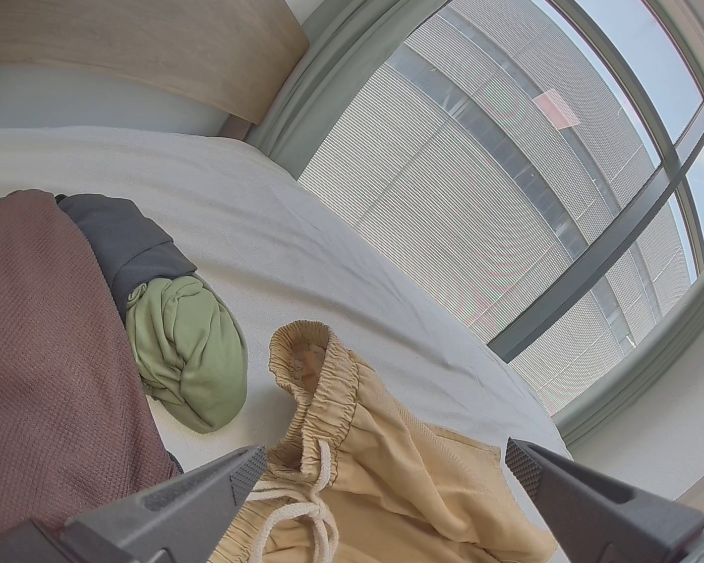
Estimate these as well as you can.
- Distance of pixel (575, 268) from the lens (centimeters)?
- Approximately 108.7 centimeters
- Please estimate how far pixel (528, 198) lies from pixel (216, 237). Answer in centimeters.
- Approximately 130.0 centimeters
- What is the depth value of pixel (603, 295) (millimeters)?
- Approximately 1046 millimeters
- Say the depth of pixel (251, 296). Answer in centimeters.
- Approximately 31.5 centimeters
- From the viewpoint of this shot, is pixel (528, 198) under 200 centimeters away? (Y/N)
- Y
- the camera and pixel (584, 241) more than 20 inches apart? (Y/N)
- Y
